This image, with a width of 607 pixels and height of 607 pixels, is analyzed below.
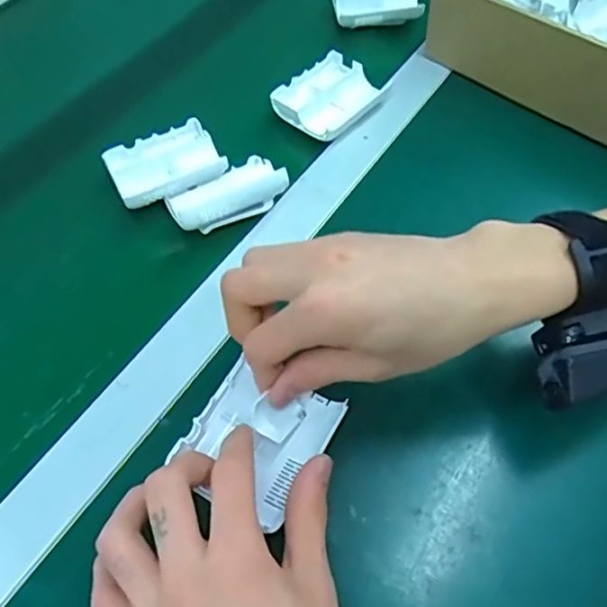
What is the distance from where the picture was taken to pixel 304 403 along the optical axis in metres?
0.33

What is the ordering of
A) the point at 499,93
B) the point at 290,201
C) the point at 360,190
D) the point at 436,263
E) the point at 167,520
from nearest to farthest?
1. the point at 167,520
2. the point at 436,263
3. the point at 290,201
4. the point at 499,93
5. the point at 360,190

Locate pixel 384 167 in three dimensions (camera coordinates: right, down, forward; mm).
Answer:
(81, -137, 584)

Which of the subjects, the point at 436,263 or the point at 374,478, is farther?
the point at 374,478

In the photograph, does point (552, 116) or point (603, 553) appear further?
point (552, 116)

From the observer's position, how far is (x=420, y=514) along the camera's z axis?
0.31 meters

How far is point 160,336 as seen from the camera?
0.37m

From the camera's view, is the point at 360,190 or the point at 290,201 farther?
the point at 360,190

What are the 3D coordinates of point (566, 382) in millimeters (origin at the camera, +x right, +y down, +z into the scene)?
(127, 38, 281)

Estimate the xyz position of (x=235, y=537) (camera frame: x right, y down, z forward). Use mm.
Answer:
(-29, 99, 247)

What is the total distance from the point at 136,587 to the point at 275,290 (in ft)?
0.47

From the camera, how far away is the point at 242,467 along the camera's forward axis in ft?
0.89

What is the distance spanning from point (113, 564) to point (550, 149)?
437 millimetres

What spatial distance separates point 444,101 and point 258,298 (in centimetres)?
33.5

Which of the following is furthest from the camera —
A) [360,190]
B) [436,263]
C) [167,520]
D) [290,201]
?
[360,190]

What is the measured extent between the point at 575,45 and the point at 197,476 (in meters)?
0.38

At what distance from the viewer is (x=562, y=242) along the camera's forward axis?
0.28 m

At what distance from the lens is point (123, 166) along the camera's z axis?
44.2cm

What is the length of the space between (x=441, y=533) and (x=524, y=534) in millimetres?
46

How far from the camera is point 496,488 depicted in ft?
1.05

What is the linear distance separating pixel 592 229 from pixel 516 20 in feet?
0.77

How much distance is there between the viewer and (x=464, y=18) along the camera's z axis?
46.3 cm

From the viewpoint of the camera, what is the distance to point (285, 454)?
316 millimetres
